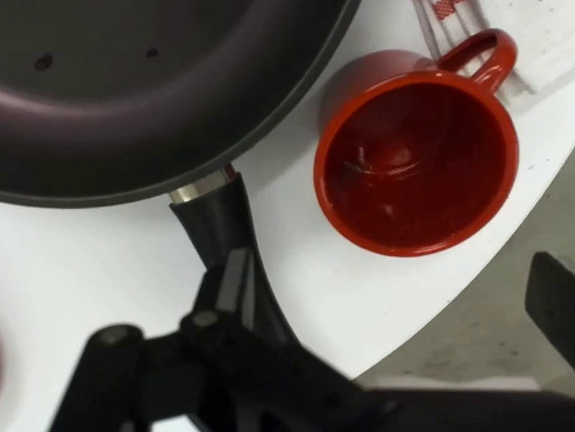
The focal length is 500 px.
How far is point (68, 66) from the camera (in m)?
0.28
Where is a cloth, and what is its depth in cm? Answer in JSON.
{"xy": [572, 10], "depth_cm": 25.1}
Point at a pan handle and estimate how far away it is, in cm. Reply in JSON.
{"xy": [209, 206], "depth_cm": 26.2}
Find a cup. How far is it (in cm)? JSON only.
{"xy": [417, 156], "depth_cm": 30.1}
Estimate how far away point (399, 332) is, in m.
0.37
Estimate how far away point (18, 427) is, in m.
0.42
